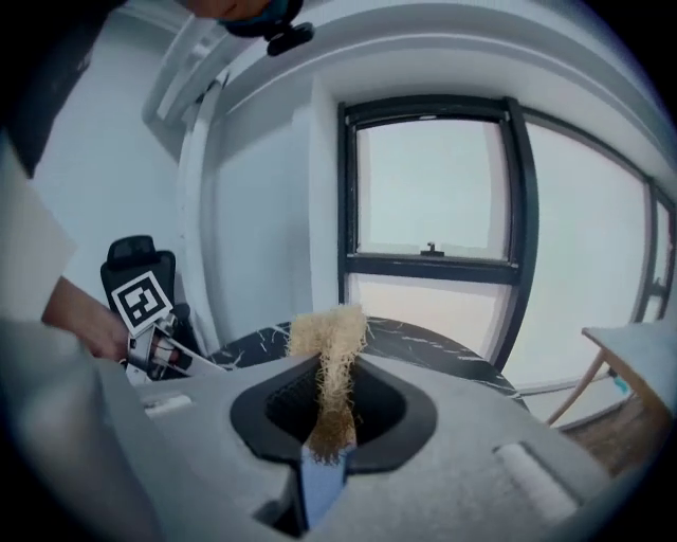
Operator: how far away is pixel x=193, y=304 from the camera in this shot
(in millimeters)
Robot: 691 millimeters.
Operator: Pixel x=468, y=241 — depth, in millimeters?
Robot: 654 millimeters.
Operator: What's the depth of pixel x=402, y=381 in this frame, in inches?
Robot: 2.4 inches.
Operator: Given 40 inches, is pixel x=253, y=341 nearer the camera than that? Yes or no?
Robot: Yes.
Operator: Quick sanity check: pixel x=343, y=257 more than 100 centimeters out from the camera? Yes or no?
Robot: No.
